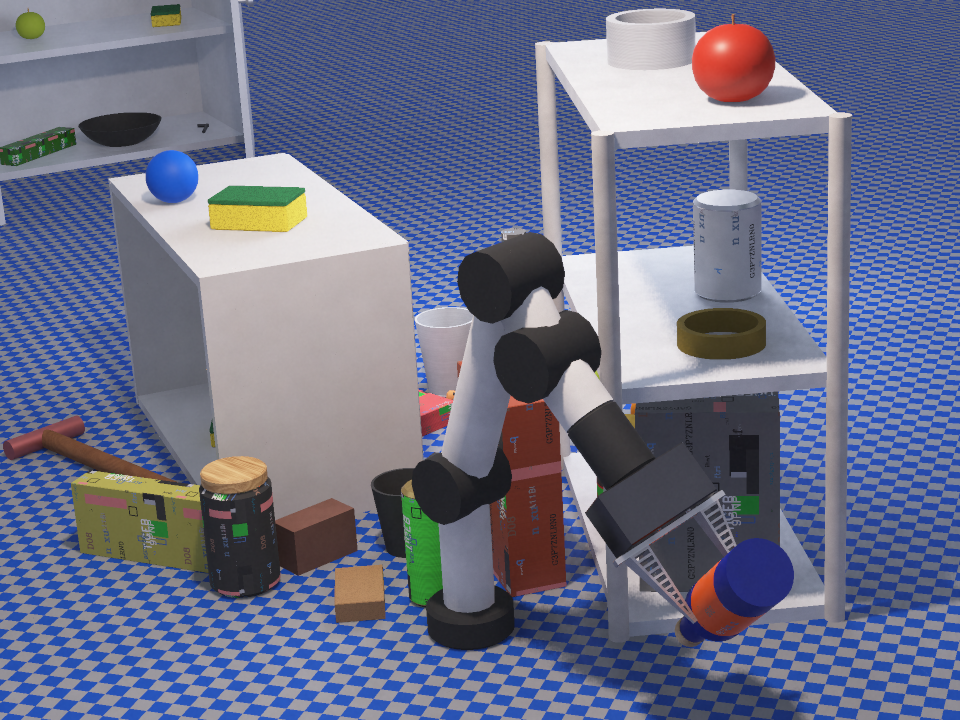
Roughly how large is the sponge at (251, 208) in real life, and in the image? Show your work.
True size ≈ 11.7 cm
Opposite edges: (208, 207), (306, 210)
Size in the image = sqrt((306 - 208)^2 + (210 - 207)^2) = 98 px
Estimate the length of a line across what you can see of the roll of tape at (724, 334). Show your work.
True size ≈ 8.9 cm
Opposite edges: (677, 334), (765, 334)
Size in the image = 765 - 677 = 88 px
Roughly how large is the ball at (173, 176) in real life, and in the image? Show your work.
True size ≈ 6.6 cm
Opposite edges: (145, 176), (198, 176)
Size in the image = 198 - 145 = 53 px
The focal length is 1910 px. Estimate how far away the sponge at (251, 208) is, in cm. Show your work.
Depth = focal length * true size / size in the image = 1910 * 11.7 / 98 = 228.0 cm
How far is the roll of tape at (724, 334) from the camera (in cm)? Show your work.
Depth = focal length * true size / size in the image = 1910 * 8.9 / 88 = 193.2 cm
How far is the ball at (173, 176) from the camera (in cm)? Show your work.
Depth = focal length * true size / size in the image = 1910 * 6.6 / 53 = 237.8 cm
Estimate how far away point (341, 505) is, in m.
2.177
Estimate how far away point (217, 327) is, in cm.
214.4
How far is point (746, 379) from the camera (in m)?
1.877
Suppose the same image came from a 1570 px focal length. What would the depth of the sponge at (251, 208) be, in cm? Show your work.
Depth = focal length * true size / size in the image = 1570 * 11.7 / 98 = 187.4 cm
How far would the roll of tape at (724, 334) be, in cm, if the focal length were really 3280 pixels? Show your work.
Depth = focal length * true size / size in the image = 3280 * 8.9 / 88 = 331.7 cm
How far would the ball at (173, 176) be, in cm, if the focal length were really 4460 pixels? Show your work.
Depth = focal length * true size / size in the image = 4460 * 6.6 / 53 = 555.4 cm
